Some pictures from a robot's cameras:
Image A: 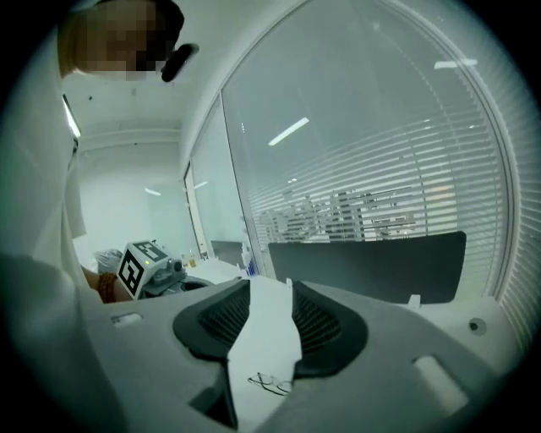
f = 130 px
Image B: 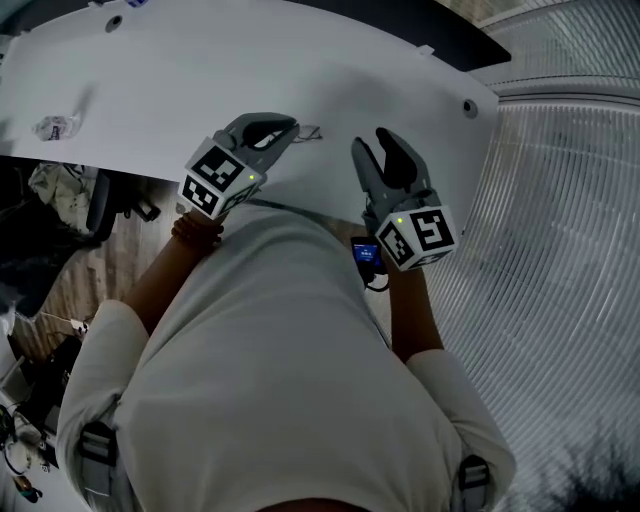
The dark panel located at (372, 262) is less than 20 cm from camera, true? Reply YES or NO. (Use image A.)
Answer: NO
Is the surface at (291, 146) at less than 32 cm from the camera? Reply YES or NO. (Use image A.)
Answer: NO
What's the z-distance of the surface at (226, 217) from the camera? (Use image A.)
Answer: about 105.8 cm
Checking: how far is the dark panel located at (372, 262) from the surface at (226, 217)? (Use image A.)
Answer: about 102.0 cm
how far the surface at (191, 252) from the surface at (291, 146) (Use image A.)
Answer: about 156.4 cm
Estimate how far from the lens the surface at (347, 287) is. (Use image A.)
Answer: about 41.5 cm
